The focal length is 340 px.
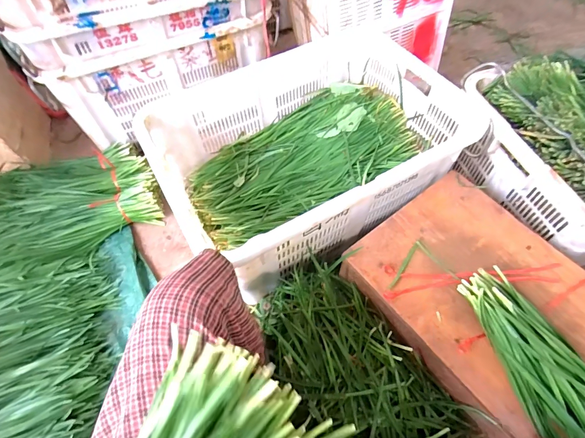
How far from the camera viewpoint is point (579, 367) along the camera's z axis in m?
0.505

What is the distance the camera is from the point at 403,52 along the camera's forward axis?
855mm

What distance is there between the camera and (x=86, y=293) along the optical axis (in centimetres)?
85.5

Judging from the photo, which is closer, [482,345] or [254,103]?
[482,345]

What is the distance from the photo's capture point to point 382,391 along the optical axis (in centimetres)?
57.6

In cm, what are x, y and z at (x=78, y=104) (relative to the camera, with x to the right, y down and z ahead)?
(-58.3, -31.2, 93.0)

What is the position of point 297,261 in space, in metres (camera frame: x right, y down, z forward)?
(0.012, 0.095, 0.754)

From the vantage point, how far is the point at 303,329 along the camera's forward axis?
66.9 centimetres

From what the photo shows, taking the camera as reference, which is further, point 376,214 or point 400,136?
point 400,136

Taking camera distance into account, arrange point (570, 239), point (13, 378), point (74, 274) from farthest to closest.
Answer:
point (74, 274) > point (13, 378) > point (570, 239)

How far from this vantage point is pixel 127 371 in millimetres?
364

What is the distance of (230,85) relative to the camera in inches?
34.40

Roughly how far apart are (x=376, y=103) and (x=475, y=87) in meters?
0.237

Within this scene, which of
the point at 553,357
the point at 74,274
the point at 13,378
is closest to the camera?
the point at 553,357

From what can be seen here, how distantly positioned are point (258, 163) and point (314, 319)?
431 mm

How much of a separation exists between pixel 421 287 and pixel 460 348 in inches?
4.39

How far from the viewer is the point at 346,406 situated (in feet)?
1.889

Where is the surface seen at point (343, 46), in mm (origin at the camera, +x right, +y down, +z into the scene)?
(138, -472, 931)

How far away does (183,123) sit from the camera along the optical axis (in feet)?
2.751

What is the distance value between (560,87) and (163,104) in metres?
0.872

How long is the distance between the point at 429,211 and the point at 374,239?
0.131 metres

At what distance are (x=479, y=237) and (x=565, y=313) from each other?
17.9 cm

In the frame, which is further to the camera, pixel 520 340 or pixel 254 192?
pixel 254 192
